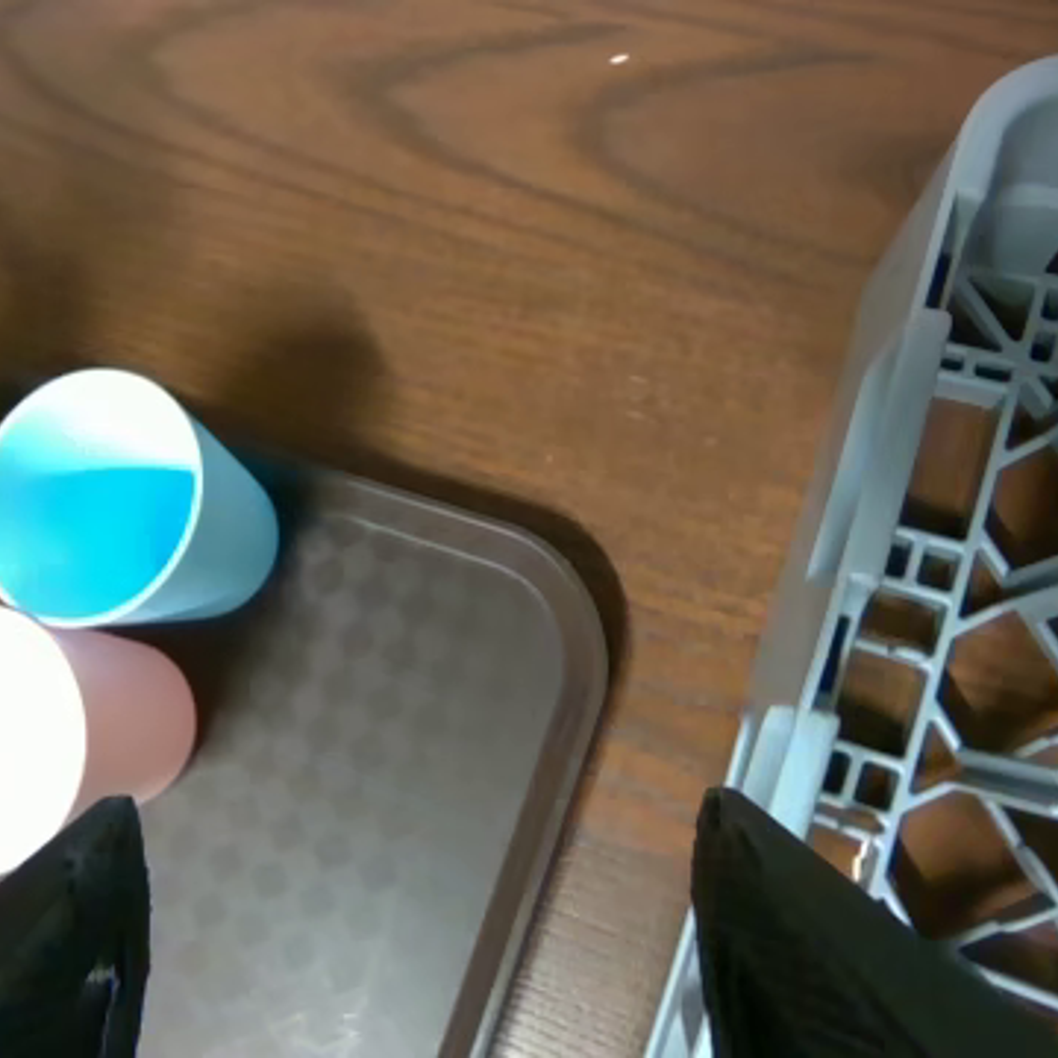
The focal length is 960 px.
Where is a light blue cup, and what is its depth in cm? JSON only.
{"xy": [127, 533], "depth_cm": 33.0}
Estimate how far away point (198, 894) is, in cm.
33.3
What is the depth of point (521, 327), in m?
0.346
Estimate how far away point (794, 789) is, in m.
0.204
